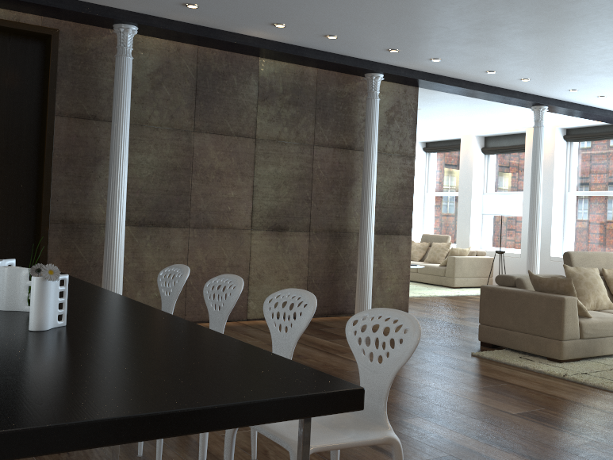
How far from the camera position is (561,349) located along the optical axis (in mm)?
5935

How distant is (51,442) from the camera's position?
1435 mm

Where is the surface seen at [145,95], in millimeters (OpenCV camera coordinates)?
(-1607, -1346, 7099)

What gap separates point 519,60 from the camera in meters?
7.57

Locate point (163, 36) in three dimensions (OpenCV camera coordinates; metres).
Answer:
(-1.42, -1.92, 7.04)

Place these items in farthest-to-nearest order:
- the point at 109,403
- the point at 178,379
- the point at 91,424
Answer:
the point at 178,379 > the point at 109,403 > the point at 91,424

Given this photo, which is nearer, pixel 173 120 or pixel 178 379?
pixel 178 379

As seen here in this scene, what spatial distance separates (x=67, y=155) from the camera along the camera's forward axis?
6.74 meters

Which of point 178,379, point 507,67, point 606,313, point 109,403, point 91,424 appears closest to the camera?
point 91,424

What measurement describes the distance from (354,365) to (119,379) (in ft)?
13.1

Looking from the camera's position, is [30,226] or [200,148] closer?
[30,226]

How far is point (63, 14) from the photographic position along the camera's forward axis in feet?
21.1

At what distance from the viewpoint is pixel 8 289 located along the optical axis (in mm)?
2925

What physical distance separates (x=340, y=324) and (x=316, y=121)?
235 centimetres

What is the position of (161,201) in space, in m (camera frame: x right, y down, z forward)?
(-1.47, -0.29, 7.23)

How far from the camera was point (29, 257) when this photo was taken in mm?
6835

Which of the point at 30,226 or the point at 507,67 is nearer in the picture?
the point at 30,226

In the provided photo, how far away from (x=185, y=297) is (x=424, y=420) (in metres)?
3.82

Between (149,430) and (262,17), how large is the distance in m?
5.52

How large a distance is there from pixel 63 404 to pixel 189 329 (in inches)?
41.9

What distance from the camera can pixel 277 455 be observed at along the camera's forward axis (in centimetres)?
347

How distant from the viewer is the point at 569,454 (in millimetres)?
3613

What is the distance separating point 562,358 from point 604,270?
1681mm
